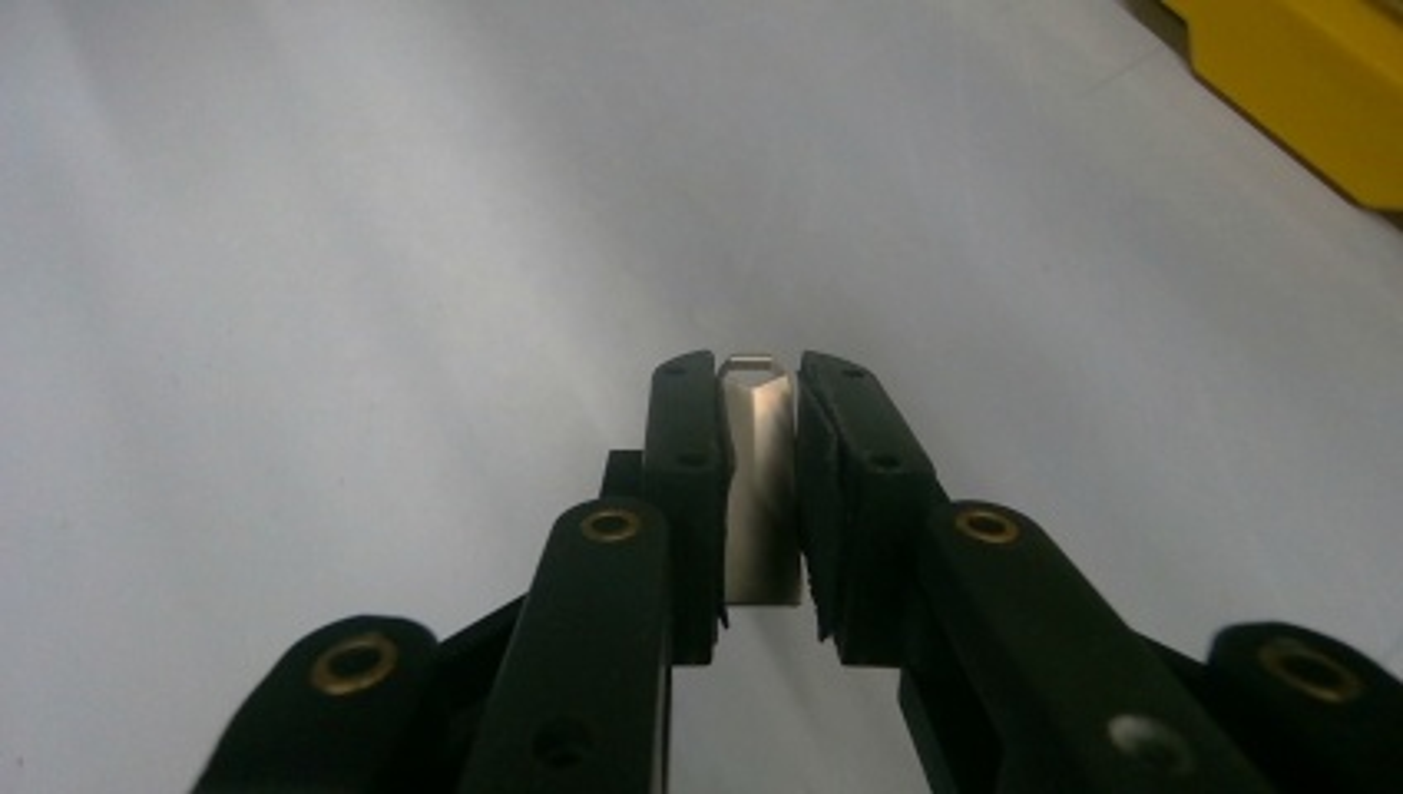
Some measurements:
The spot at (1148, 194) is 0.0 cm above the table.
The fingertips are 2.3 cm off the table.
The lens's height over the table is 12.9 cm.
